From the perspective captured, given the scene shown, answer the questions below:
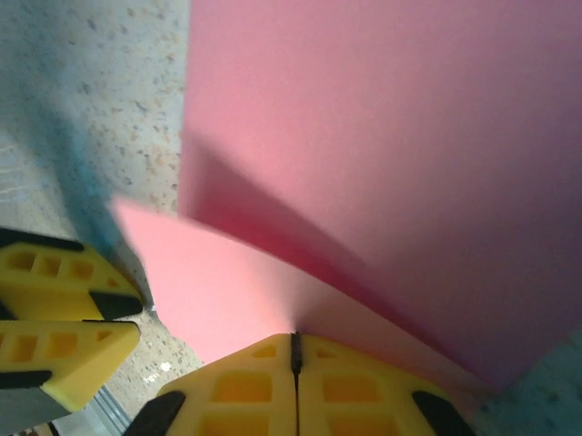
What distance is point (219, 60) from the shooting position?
0.084 m

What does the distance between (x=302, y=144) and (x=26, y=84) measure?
176 millimetres

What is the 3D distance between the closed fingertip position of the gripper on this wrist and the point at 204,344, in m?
0.064

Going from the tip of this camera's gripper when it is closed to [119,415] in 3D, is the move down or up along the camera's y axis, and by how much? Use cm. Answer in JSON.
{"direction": "down", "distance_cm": 13.4}

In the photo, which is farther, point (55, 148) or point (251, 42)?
point (55, 148)

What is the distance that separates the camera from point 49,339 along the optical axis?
0.443 ft

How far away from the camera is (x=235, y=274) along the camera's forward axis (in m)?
0.111

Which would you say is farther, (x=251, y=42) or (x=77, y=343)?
(x=77, y=343)

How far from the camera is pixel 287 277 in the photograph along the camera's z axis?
95 mm

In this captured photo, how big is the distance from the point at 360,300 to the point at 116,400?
29.5cm

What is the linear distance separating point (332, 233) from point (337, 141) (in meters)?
0.021

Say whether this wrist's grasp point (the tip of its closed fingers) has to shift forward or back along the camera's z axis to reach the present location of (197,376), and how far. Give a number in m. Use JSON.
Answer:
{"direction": "back", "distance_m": 0.024}

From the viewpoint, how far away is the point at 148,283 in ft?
0.524

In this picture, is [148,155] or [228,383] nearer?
[228,383]

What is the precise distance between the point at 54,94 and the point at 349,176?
6.09 inches

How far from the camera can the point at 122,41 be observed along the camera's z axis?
0.354 feet

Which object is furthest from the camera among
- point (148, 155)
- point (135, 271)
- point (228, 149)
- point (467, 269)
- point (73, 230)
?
point (73, 230)

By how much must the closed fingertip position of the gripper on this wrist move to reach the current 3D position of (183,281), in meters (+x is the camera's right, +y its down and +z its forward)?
(-0.043, -0.012, 0.043)

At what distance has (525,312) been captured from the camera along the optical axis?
0.190 feet

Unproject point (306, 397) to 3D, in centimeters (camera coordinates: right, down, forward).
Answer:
(0.2, 3.1, 6.2)

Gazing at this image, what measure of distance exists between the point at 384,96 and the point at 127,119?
0.096 metres

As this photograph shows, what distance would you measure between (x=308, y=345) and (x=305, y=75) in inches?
2.32

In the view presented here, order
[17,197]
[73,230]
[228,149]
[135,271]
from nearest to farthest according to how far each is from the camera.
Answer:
[228,149] → [135,271] → [73,230] → [17,197]

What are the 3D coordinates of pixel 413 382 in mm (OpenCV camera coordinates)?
(22, 30, 65)

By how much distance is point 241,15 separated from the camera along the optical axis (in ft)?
0.247

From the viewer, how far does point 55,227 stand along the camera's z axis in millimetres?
233

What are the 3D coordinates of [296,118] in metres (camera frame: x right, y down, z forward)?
(0.001, -0.022, 0.075)
